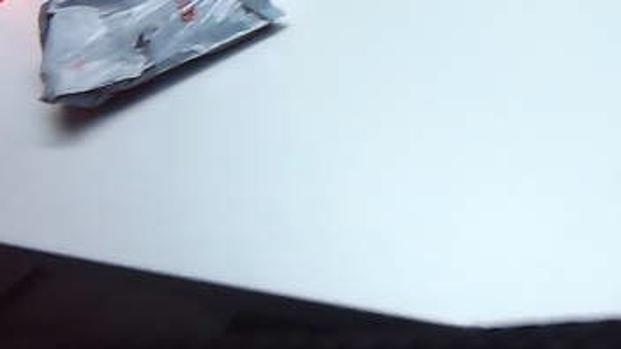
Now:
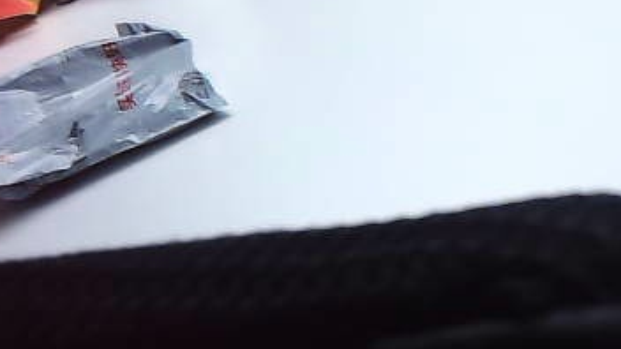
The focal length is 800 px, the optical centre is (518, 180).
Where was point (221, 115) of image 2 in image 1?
[279, 26]
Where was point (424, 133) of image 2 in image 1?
[482, 31]
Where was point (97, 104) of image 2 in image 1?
[160, 17]
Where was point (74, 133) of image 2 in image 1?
[141, 44]
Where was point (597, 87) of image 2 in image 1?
out of view
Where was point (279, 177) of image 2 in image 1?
[346, 75]
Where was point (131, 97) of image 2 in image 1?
[192, 10]
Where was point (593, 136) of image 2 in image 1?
out of view
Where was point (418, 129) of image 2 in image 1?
[477, 29]
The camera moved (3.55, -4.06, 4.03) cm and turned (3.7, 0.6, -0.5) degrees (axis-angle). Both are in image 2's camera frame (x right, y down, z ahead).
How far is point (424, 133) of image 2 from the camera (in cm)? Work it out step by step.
Match in image 1: (482, 31)
Lens distortion: small
Corrected for the turn = (482, 31) rotated by (-3.7, -0.6, 0.5) degrees = (475, 83)
Shift in x = 475 - 424 = 51 px
Pixels from centre = 475 - 518 = -43 px
Depth = (focal length · move right - pixels from centre · move ahead) / shift = (800 · 3.55 - (-43) · 4.03) / 51 = (2840 - (-173.29)) / 51 = 3013.29 / 51 = 59.1 cm
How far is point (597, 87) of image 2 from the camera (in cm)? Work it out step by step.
Match in image 1: out of view, so can't triangulate
Depth ≈ 55.7 cm
